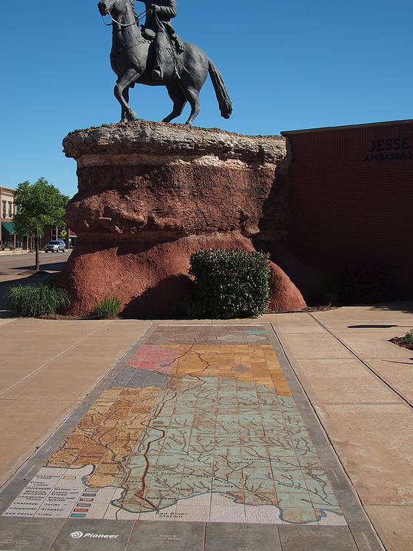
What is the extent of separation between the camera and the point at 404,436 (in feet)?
14.8

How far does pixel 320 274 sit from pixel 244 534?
11.5 m

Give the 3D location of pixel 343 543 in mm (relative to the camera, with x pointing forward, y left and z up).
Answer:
(2968, -766, -1505)

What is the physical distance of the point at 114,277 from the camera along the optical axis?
11764mm

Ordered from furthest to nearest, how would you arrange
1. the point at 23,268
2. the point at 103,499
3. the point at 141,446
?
the point at 23,268 → the point at 141,446 → the point at 103,499

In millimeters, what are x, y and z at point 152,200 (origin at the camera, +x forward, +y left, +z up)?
(11996, 1268, 1748)

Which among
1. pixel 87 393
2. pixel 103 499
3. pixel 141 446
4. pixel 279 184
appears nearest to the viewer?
pixel 103 499

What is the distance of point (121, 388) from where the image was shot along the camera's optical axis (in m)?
5.84

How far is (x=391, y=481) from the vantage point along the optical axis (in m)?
3.73

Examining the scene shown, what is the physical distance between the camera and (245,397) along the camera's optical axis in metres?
5.48

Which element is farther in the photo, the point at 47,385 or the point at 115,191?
the point at 115,191

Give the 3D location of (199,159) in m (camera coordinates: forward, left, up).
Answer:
(12.38, 0.17, 2.79)

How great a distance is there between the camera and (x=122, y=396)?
555cm

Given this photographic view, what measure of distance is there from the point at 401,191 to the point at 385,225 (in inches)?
39.1

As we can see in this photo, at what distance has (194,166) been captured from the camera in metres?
12.4

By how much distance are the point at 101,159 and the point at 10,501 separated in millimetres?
9642

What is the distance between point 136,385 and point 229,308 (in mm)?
5091

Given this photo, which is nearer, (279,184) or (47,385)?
(47,385)

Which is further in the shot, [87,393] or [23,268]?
[23,268]

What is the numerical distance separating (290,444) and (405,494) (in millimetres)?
1010

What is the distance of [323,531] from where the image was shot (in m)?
3.08

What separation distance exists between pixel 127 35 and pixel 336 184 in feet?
22.2

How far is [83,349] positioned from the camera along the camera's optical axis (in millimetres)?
7964
